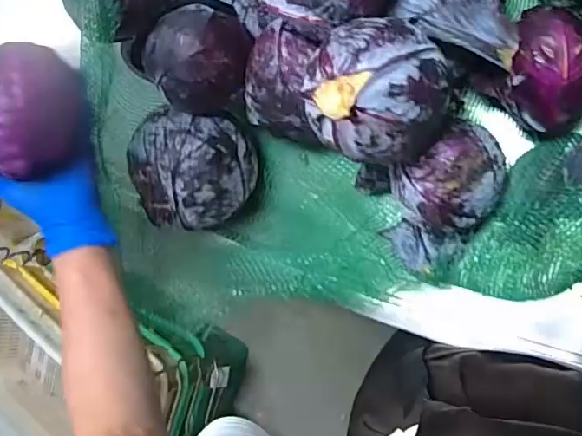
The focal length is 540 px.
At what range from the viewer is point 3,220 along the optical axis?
1.906 meters

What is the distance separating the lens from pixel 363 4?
441mm

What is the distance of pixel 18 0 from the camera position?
1043 mm

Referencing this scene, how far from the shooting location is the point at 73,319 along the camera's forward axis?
43.0cm

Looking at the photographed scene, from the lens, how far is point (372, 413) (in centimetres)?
45.1

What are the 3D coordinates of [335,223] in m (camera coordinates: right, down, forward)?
(0.047, 0.006, 0.570)

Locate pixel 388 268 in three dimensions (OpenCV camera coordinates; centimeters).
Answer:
(9.7, 5.3, 54.0)

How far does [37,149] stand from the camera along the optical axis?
436 mm

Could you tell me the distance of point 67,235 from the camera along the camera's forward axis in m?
0.481

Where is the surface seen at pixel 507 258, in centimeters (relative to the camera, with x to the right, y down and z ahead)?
(20.9, 4.5, 49.6)

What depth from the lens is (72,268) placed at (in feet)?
1.472

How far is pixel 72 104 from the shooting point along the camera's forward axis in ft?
1.523
